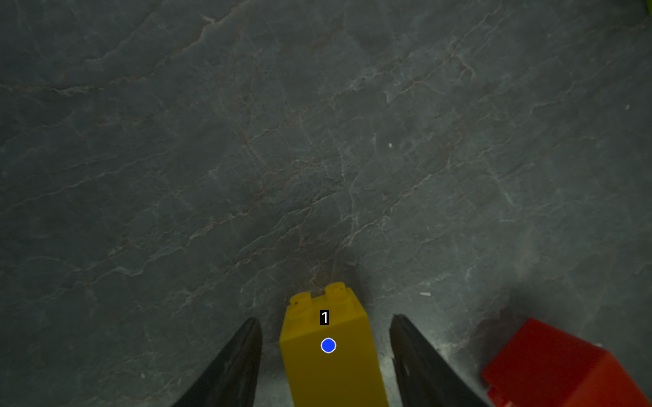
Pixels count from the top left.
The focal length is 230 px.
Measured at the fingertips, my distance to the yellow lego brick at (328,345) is 1.7 cm.
